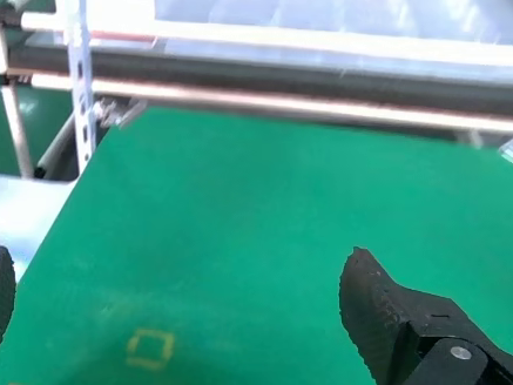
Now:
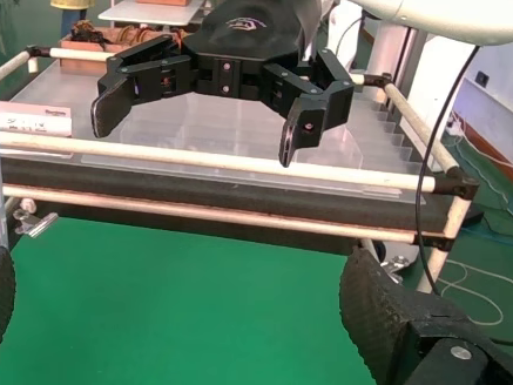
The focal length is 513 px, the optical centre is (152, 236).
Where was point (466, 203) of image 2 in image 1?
out of view
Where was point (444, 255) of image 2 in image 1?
out of view
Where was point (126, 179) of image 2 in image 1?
[216, 68]
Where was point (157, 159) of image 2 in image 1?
[254, 42]
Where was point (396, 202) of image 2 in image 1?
out of view
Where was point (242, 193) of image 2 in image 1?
[350, 81]
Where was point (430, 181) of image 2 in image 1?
out of view
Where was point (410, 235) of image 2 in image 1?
out of view
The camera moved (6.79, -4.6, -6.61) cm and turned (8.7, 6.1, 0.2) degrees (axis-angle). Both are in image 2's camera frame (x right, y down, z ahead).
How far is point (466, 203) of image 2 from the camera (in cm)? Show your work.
Match in image 1: out of view, so can't triangulate
Estimated depth ≈ 91.0 cm
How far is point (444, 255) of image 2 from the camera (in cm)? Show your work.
Match in image 1: out of view, so can't triangulate
Estimated depth ≈ 96.8 cm
